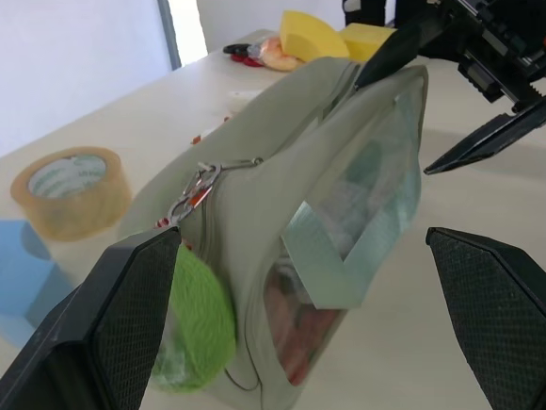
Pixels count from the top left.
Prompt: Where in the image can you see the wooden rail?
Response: I can't see the wooden rail here.

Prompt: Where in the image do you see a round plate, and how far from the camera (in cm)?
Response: I can't spot any round plate.

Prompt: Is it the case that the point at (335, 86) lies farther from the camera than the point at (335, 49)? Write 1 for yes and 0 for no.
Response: 0

